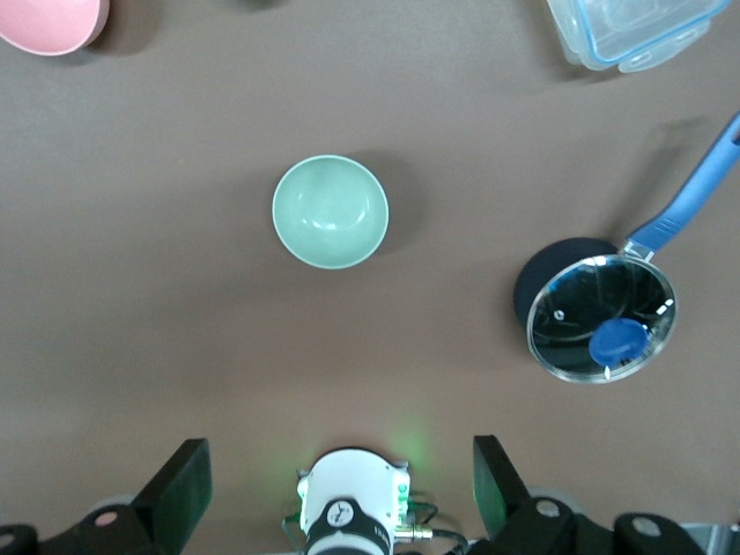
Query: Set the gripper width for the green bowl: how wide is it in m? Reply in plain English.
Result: Somewhere near 0.135 m.
